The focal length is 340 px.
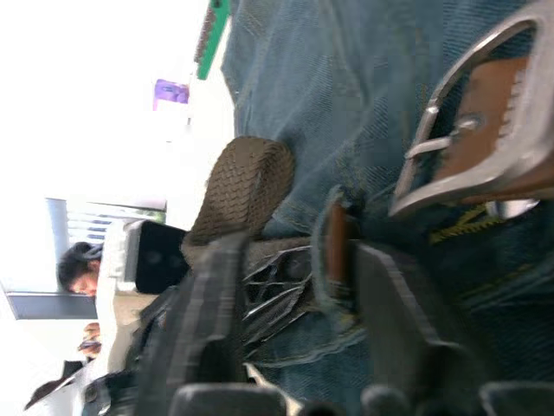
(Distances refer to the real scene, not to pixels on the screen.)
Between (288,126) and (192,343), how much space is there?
0.18m

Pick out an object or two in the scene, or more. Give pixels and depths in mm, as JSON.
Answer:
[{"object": "buckle", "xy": [472, 130], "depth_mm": 74}]

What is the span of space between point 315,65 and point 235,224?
100 mm

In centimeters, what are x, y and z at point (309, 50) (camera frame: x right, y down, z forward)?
(1.9, -9.4, 19.9)

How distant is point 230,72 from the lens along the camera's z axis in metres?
0.36

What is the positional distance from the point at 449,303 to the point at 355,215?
47mm

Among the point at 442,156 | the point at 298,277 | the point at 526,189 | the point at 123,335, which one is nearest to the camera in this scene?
the point at 526,189

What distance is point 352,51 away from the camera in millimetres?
151

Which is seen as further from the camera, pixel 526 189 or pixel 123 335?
pixel 123 335

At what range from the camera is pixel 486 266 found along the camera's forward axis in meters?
0.08

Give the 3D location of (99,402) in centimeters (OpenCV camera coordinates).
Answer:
(-7.7, 8.2, 14.6)

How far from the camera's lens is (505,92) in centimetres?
7.0

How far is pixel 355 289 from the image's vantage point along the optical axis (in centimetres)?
9.8

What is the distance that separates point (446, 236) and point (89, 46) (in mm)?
1025

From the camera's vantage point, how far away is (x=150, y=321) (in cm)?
17.0

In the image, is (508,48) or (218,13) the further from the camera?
(218,13)

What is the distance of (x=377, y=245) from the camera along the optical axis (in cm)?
8.9

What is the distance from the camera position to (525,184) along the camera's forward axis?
6.1 centimetres
